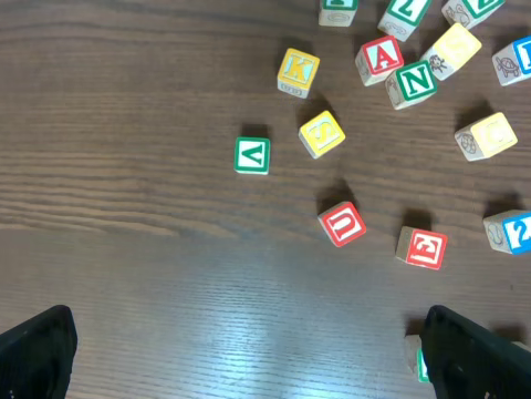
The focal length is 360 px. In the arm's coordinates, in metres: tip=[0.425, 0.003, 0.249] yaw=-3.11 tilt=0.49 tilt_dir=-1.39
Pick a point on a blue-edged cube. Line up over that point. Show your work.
Blue-edged cube: pixel (513, 227)
Where the gripper would land: (264, 242)
Error right in the image ≈ 0.212 m
Error up in the image ≈ 0.017 m
Image right, in the arm's axes = (cos(yaw), sin(yaw)) = (cos(-3.11), sin(-3.11)) = (-1.000, -0.032)
Image up, in the arm's axes = (-sin(yaw), cos(yaw)) = (0.032, -1.000)
Move = error right · image right + error up · image up = 0.212 · (-1.000, -0.032) + 0.017 · (0.032, -1.000) = (-0.211, -0.024) m
New position = tip + move = (0.425, 0.003) + (-0.211, -0.024) = (0.214, -0.021) m
Distance to move = √((-0.211)² + (-0.024)²) = 0.212 m
Already lined up (within 0.02 m)? 0.212 ≥ 0.02, so no
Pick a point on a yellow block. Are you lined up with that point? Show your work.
Yellow block: pixel (457, 45)
Where the gripper would land: (264, 242)
Error right in the image ≈ 0.165 m
Error up in the image ≈ 0.172 m
Image right, in the arm's axes = (cos(yaw), sin(yaw)) = (cos(-3.11), sin(-3.11)) = (-1.000, -0.032)
Image up, in the arm's axes = (-sin(yaw), cos(yaw)) = (0.032, -1.000)
Move = error right · image right + error up · image up = 0.165 · (-1.000, -0.032) + 0.172 · (0.032, -1.000) = (-0.159, -0.177) m
New position = tip + move = (0.425, 0.003) + (-0.159, -0.177) = (0.266, -0.174) m
Distance to move = √((-0.159)² + (-0.177)²) = 0.238 m
Lined up (within 0.02 m)? 0.238 ≥ 0.02, so no
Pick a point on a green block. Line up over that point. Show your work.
Green block: pixel (253, 147)
Where the gripper would land: (264, 242)
Error right in the image ≈ -0.009 m
Error up in the image ≈ 0.086 m
Image right, in the arm's axes = (cos(yaw), sin(yaw)) = (cos(-3.11), sin(-3.11)) = (-1.000, -0.032)
Image up, in the arm's axes = (-sin(yaw), cos(yaw)) = (0.032, -1.000)
Move = error right · image right + error up · image up = -0.009 · (-1.000, -0.032) + 0.086 · (0.032, -1.000) = (0.012, -0.086) m
New position = tip + move = (0.425, 0.003) + (0.012, -0.086) = (0.437, -0.083) m
Distance to move = √(0.012² + (-0.086)²) = 0.087 m
Already lined up (within 0.02 m)? 0.087 ≥ 0.02, so no
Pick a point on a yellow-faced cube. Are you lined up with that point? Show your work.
Yellow-faced cube: pixel (322, 134)
Where the gripper would land: (264, 242)
Error right in the image ≈ 0.051 m
Error up in the image ≈ 0.097 m
Image right, in the arm's axes = (cos(yaw), sin(yaw)) = (cos(-3.11), sin(-3.11)) = (-1.000, -0.032)
Image up, in the arm's axes = (-sin(yaw), cos(yaw)) = (0.032, -1.000)
Move = error right · image right + error up · image up = 0.051 · (-1.000, -0.032) + 0.097 · (0.032, -1.000) = (-0.048, -0.099) m
New position = tip + move = (0.425, 0.003) + (-0.048, -0.099) = (0.377, -0.096) m
Distance to move = √((-0.048)² + (-0.099)²) = 0.110 m
Lined up (within 0.02 m)? 0.110 ≥ 0.02, so no
